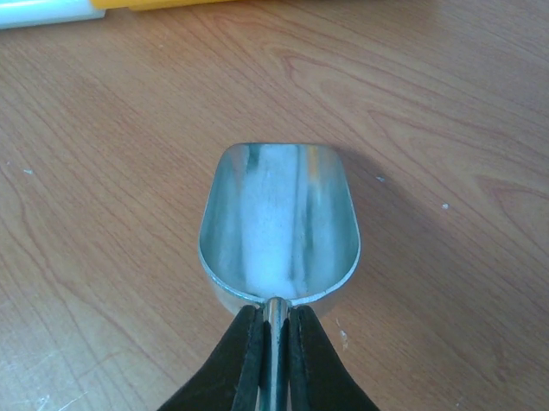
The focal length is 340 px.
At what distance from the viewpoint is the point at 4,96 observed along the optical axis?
0.764ft

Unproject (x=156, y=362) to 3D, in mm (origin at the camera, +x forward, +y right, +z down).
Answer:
(162, -57, 76)

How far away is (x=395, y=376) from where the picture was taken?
15.0cm

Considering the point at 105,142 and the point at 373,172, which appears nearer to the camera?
the point at 373,172

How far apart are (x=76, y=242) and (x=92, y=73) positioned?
0.12m

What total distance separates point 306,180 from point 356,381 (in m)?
0.09

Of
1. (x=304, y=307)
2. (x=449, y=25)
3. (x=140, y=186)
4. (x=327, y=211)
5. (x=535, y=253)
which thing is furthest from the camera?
(x=449, y=25)

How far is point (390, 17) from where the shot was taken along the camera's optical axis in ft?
0.74

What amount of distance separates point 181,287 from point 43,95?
17.1 cm

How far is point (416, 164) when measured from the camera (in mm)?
185

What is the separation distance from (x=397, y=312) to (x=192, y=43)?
21.3 centimetres

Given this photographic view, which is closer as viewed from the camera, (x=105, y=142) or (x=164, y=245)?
(x=164, y=245)

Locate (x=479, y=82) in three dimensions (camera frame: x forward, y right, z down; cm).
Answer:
(19.9, 12.2, -7.3)

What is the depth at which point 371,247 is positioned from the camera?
171 mm

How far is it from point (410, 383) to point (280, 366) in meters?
0.10

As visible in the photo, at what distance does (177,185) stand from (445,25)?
19.8cm

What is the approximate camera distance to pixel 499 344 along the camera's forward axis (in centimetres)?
15.0

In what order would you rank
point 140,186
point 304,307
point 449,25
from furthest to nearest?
point 449,25 > point 140,186 > point 304,307

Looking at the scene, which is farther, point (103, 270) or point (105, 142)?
point (105, 142)

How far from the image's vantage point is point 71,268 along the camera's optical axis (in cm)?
18.3

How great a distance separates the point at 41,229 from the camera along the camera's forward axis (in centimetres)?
19.4

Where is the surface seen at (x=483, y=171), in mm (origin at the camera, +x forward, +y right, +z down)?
(179, 112, -18)

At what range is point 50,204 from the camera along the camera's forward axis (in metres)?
0.20
